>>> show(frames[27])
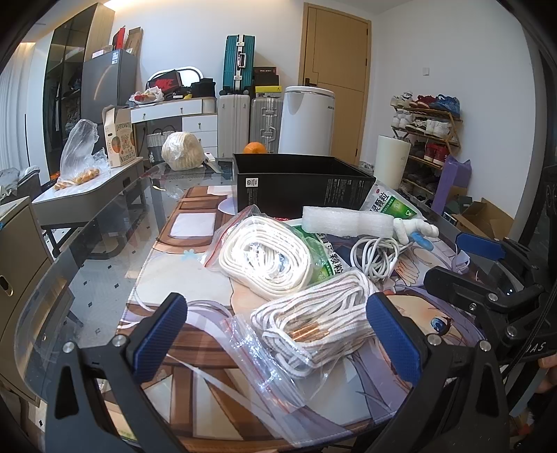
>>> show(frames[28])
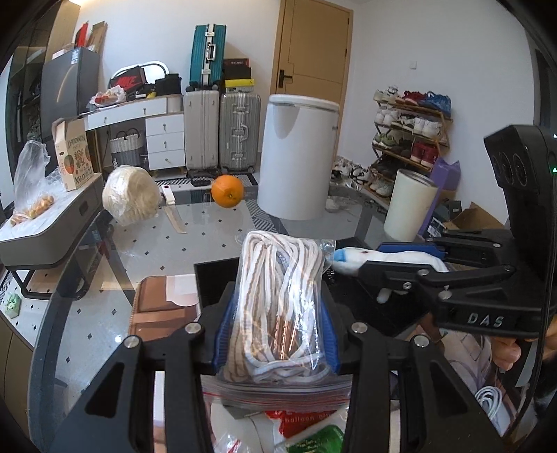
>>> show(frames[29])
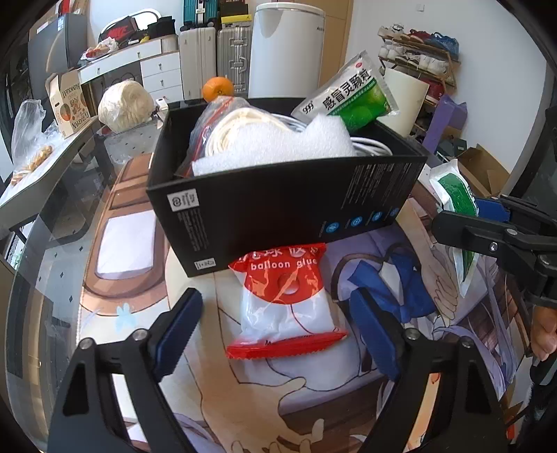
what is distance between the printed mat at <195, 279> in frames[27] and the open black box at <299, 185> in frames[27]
141 millimeters
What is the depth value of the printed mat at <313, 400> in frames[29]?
87 millimeters
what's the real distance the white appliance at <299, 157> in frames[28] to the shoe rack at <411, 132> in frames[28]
1415 millimeters
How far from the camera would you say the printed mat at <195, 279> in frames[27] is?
180 millimeters
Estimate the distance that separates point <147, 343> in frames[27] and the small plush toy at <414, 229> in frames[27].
252 millimeters
